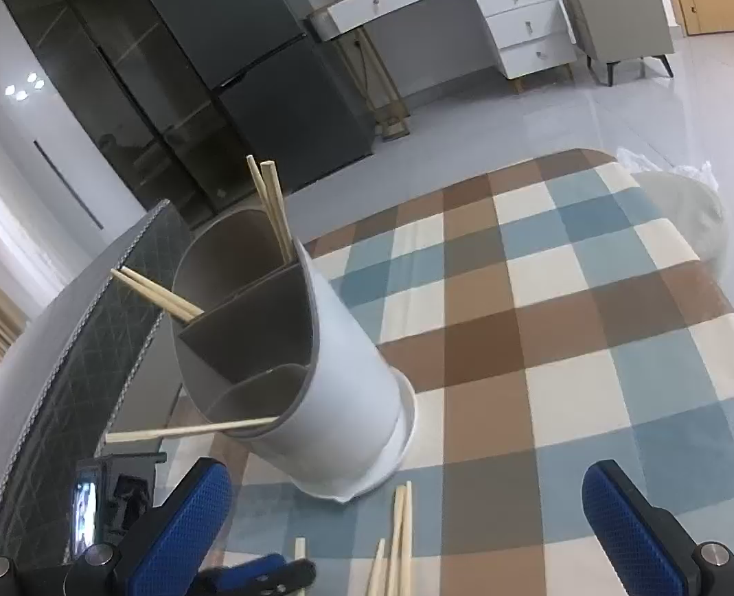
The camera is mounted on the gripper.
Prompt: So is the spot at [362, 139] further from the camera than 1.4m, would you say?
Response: Yes.

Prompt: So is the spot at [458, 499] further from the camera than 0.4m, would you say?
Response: No.

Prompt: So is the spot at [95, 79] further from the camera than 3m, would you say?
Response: No.

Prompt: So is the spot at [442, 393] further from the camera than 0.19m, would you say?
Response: Yes.

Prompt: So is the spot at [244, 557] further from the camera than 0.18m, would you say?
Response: Yes.

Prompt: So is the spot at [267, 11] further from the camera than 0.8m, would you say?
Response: Yes.

